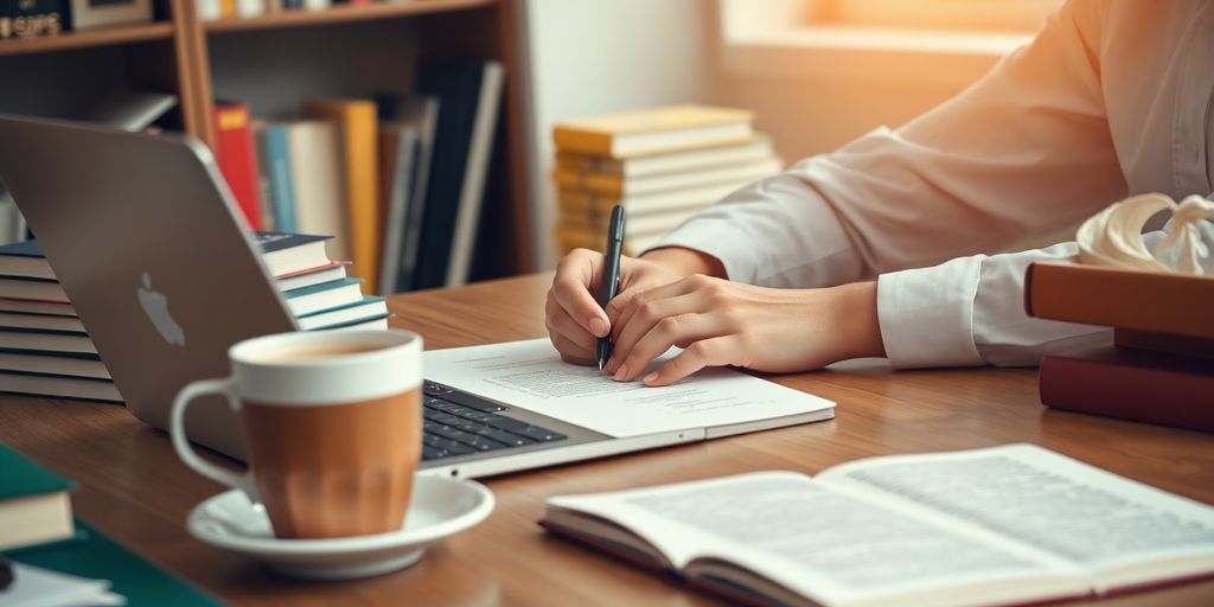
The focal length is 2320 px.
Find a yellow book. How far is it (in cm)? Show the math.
Position in the image: (655, 131)
Opposite edges: (553, 138), (749, 122)
Span in the image = sqrt((749 - 553)**2 + (138 - 122)**2) = 197 px
Real span ~ 19.8 cm
Distance from the camera = focal length * real span / span in the image = 2320 * 19.8 / 197 = 233.2 cm
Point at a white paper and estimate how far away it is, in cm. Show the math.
Position in the image: (611, 397)
Opposite edges: (425, 368), (832, 404)
Span in the image = sqrt((832 - 425)**2 + (404 - 368)**2) = 409 px
Real span ~ 23.1 cm
Distance from the camera = focal length * real span / span in the image = 2320 * 23.1 / 409 = 131.0 cm
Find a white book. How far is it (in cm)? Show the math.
Position in the image: (669, 179)
Opposite edges: (557, 186), (778, 171)
Span in the image = sqrt((778 - 557)**2 + (186 - 171)**2) = 222 px
Real span ~ 22.4 cm
Distance from the camera = focal length * real span / span in the image = 2320 * 22.4 / 222 = 234.1 cm
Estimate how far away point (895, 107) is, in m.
2.312
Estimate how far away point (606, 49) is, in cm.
256.1
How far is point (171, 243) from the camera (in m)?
1.167
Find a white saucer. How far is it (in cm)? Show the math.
Position in the image: (351, 551)
Opposite edges: (196, 537), (492, 510)
Span in the image = sqrt((492 - 196)**2 + (537 - 510)**2) = 297 px
Real span ~ 14.3 cm
Distance from the camera = focal length * real span / span in the image = 2320 * 14.3 / 297 = 111.7 cm
